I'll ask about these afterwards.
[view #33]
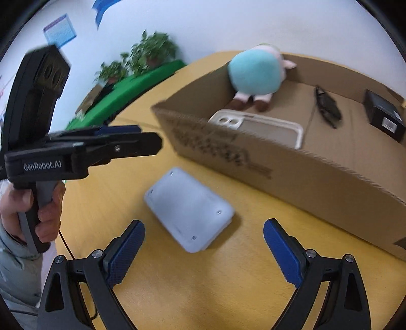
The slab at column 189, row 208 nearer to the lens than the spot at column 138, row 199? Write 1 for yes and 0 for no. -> 1
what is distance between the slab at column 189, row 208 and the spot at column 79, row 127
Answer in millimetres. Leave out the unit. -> 1094
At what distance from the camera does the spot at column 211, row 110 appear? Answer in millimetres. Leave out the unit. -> 274
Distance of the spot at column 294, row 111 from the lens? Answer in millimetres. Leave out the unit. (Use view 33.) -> 232
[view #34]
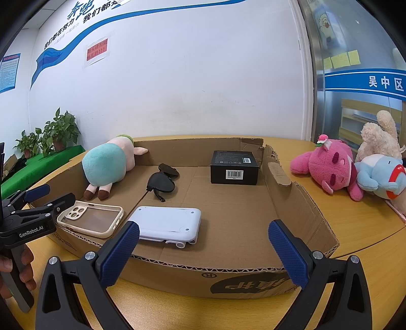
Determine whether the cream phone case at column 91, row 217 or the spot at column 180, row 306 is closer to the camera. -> spot at column 180, row 306
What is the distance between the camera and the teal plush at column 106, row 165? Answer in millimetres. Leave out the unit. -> 287
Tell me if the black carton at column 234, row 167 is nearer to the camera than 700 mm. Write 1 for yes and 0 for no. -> 1
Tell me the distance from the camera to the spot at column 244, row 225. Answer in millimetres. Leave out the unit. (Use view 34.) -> 224
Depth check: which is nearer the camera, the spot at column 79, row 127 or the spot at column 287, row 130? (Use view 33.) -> spot at column 287, row 130
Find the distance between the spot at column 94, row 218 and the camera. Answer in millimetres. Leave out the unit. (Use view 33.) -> 234
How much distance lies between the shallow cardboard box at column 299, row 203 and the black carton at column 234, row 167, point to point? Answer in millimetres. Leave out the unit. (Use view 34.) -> 164
